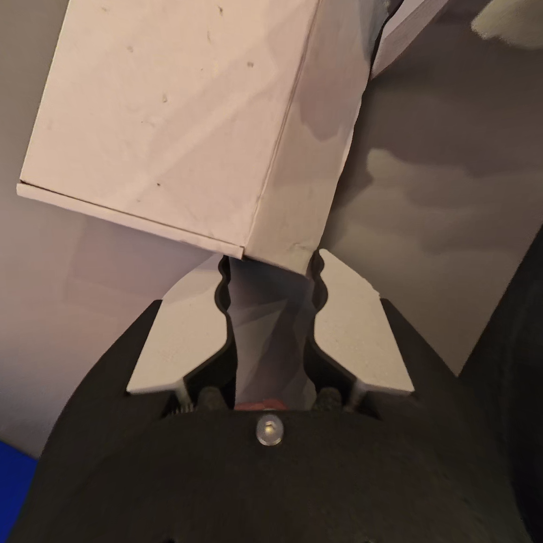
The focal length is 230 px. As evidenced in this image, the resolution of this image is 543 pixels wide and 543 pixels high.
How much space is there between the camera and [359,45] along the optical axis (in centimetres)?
12.1

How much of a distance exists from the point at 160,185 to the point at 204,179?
0.019 metres

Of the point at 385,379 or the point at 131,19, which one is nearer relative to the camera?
the point at 385,379

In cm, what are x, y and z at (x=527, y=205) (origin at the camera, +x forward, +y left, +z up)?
(14.1, -15.8, 4.1)

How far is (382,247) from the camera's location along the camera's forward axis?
0.479ft

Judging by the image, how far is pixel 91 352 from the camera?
15.6cm

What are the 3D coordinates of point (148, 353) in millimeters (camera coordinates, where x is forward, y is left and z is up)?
(69, 37, -25)

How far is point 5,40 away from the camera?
0.516 feet

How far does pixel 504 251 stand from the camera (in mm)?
142

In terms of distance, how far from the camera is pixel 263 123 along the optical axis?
0.091m

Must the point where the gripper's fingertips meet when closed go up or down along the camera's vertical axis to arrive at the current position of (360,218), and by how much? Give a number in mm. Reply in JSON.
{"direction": "up", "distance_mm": 24}

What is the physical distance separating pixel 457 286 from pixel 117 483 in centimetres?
18.0

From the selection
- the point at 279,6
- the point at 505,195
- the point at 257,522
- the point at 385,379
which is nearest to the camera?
the point at 257,522

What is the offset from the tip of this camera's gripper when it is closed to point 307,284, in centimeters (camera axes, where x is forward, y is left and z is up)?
(0.6, -2.3, -1.9)

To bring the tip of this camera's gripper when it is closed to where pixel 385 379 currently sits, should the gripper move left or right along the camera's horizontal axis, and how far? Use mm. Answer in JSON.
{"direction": "right", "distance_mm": 31}

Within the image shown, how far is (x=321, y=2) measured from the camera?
0.292 feet

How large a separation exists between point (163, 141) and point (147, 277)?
9.2cm

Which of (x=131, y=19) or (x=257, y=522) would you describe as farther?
(x=131, y=19)

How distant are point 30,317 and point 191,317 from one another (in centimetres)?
15.8

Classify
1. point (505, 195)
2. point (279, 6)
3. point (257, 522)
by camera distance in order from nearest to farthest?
1. point (257, 522)
2. point (279, 6)
3. point (505, 195)

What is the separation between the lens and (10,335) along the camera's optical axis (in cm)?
15.8

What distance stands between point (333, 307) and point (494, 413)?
0.487 ft

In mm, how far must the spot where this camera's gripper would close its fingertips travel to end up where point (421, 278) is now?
96

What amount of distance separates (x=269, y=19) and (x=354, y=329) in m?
0.122

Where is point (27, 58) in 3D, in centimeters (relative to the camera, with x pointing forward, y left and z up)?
(15.7, 16.8, 14.6)

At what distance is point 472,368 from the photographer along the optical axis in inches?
5.69

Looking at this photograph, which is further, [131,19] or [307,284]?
[307,284]
